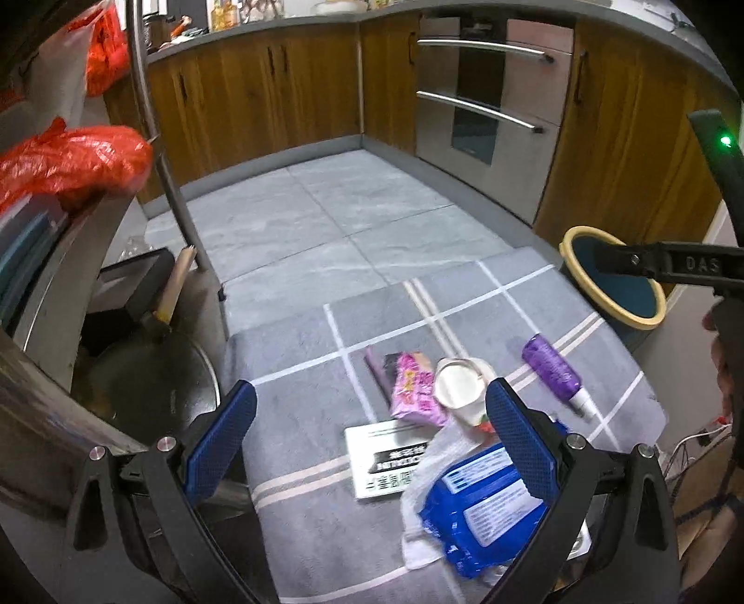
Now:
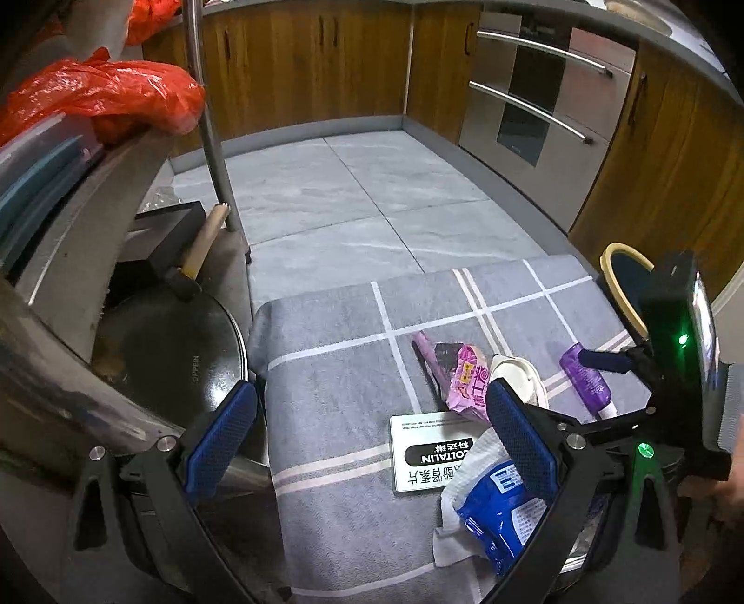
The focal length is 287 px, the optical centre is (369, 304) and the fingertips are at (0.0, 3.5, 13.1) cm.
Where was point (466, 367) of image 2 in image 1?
[408, 374]
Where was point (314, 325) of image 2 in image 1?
[272, 352]
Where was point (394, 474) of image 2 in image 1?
[353, 482]
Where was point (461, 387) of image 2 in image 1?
[405, 394]
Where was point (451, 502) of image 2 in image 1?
[413, 505]
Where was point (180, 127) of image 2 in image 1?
[130, 188]
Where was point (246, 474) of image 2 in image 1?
[229, 493]
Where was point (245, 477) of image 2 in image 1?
[228, 497]
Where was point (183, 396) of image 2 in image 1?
[165, 427]
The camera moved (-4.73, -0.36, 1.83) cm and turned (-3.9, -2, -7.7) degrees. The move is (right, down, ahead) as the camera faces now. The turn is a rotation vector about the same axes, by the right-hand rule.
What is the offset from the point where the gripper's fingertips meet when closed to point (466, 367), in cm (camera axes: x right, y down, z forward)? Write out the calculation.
Match in image 1: (408, 374)
Lens distortion: too large to triangulate
Depth by eye ~ 23.0 cm
Right of the camera ~ 8.3 cm
Down from the camera ~ 5.4 cm
Offset = (right, down, depth) - fingertips = (8.3, 5.4, 23.0) - (0.0, 3.5, 13.1) = (8.3, 1.9, 9.9) cm
Between the fingers? no
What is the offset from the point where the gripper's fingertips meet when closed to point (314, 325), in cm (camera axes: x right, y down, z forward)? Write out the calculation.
Match in image 1: (272, 352)
Lens distortion: too large to triangulate
Depth by eye ~ 31.5 cm
Right of the camera = (x - centre x) * depth / focal length = (314 - 369) * 31.5 / 287 = -6.0 cm
Down from the camera = (y - centre y) * depth / focal length = (325 - 304) * 31.5 / 287 = 2.3 cm
Offset = (right, down, depth) - fingertips = (-6.0, 2.3, 31.5) - (0.0, 3.5, 13.1) = (-6.0, -1.2, 18.4) cm
Between the fingers? no
